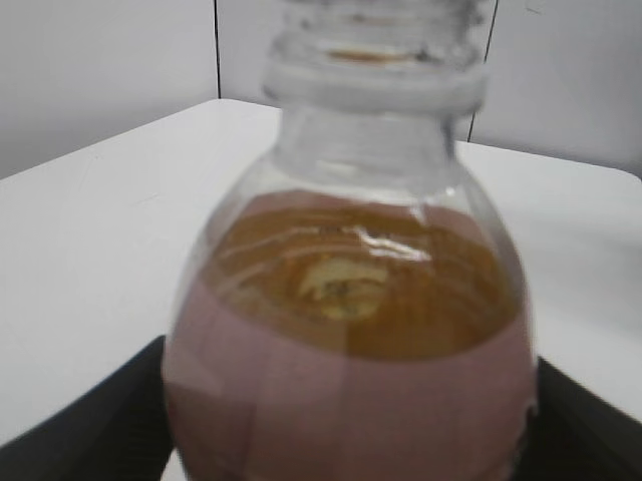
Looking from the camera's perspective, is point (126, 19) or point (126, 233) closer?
point (126, 233)

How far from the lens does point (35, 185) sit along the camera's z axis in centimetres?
47.3

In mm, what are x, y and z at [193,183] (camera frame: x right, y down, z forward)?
(-129, -41, 497)

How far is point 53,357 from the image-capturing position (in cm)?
28.4

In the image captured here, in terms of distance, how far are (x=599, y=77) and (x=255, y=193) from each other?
1.363ft

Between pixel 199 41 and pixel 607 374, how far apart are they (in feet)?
2.133

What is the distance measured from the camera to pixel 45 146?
58.1cm

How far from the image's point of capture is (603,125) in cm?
58.7

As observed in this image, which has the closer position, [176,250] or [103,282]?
[103,282]

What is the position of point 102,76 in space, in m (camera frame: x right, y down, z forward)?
(-0.268, -0.181, 0.612)

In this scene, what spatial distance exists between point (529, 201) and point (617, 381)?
23.9 centimetres

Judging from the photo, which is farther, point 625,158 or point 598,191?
point 625,158

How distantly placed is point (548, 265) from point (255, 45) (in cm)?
51.7

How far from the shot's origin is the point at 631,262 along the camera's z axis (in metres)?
0.409

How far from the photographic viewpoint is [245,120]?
27.00 inches

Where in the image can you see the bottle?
[351, 332]

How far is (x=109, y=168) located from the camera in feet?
1.696

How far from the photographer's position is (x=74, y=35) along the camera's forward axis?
22.22 inches
